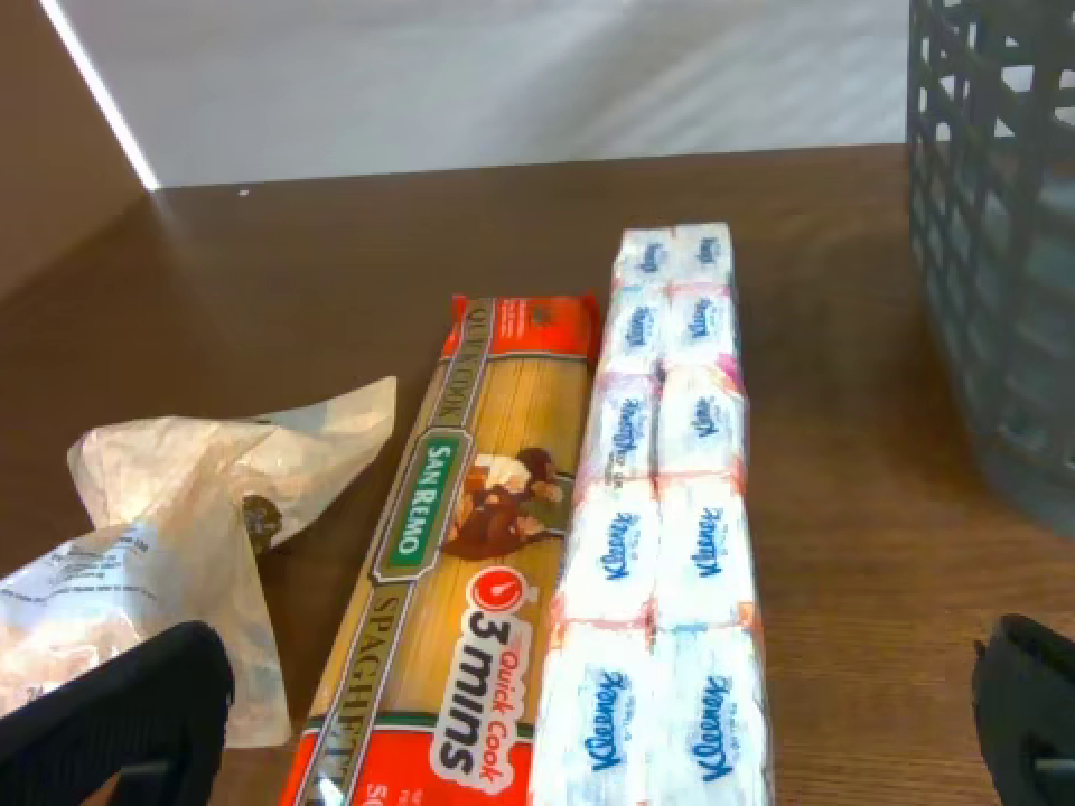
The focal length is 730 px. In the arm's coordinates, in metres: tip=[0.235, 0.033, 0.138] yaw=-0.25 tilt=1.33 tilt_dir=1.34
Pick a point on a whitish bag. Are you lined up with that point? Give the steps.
Whitish bag: pixel (198, 489)
Spot straight below the gripper: below the image
Error right in the image ≈ -0.175 m
Error up in the image ≈ 0.140 m
Image right, in the arm's axes = (cos(yaw), sin(yaw)) = (cos(-0.25), sin(-0.25)) = (0.969, -0.247)
Image up, in the arm's axes = (-sin(yaw), cos(yaw)) = (0.247, 0.969)
Move = error right × image right + error up × image up = -0.175 × (0.969, -0.247) + 0.140 × (0.247, 0.969) = (-0.135, 0.179) m
Goal = tip + move = (0.235, 0.033) + (-0.135, 0.179) = (0.100, 0.212) m
Distance to move = √((-0.135)² + 0.179²) = 0.224 m
Lined up (within 0.02 m)? 0.224 ≥ 0.02, so no
